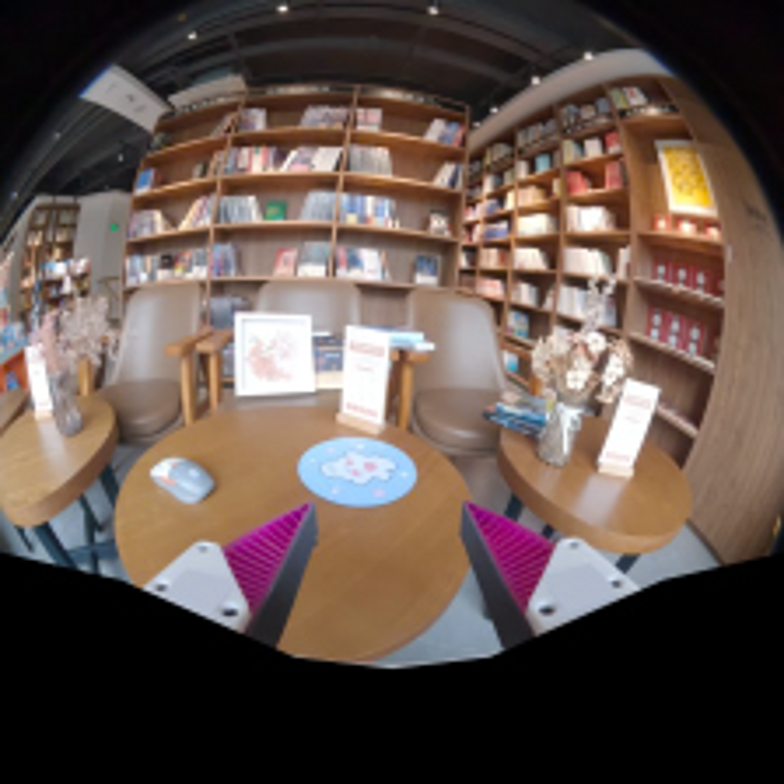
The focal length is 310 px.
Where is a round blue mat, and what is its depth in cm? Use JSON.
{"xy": [358, 470], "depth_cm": 51.0}
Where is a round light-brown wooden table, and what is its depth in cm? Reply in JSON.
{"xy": [351, 554], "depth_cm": 33.8}
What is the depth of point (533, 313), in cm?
292.5
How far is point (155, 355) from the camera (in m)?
1.007
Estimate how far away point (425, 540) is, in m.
0.374
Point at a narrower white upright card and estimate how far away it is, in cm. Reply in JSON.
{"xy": [365, 376], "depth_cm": 62.8}
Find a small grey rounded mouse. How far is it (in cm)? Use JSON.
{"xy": [183, 477], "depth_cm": 36.7}
